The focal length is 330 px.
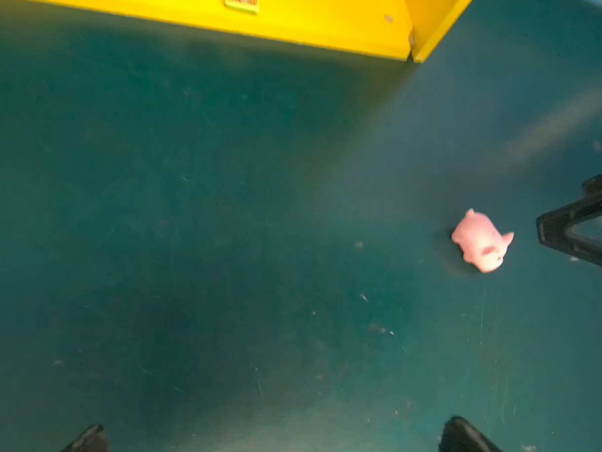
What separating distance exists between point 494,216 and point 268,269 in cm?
22.7

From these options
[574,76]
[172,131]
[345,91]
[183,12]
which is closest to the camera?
[172,131]

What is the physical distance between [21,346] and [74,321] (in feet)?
0.087

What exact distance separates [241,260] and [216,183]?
5.6cm

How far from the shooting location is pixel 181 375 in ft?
0.612

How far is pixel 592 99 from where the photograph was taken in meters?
0.467

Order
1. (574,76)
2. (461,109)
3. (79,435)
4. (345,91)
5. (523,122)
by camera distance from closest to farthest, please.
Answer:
(79,435) < (345,91) < (461,109) < (523,122) < (574,76)

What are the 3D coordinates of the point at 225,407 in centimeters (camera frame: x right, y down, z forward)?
(-4.5, 10.1, 18.9)

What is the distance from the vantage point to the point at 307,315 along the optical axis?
0.227 metres

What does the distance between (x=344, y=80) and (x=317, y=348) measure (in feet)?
0.753

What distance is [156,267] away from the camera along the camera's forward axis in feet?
0.666

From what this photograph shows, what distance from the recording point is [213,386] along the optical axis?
19.1 centimetres

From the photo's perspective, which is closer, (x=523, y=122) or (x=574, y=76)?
(x=523, y=122)

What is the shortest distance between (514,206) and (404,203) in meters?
0.126

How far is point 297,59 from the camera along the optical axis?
0.312 m

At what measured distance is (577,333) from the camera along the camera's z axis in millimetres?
311

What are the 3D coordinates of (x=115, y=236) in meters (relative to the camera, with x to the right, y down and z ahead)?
(-0.119, 0.007, 0.201)

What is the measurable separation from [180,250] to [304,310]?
0.092m

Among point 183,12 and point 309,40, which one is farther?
point 309,40

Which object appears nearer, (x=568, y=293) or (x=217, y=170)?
(x=217, y=170)

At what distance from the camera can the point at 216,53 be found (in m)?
0.281

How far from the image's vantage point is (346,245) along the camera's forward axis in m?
0.259

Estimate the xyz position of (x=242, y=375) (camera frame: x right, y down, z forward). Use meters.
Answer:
(-0.037, 0.087, 0.199)
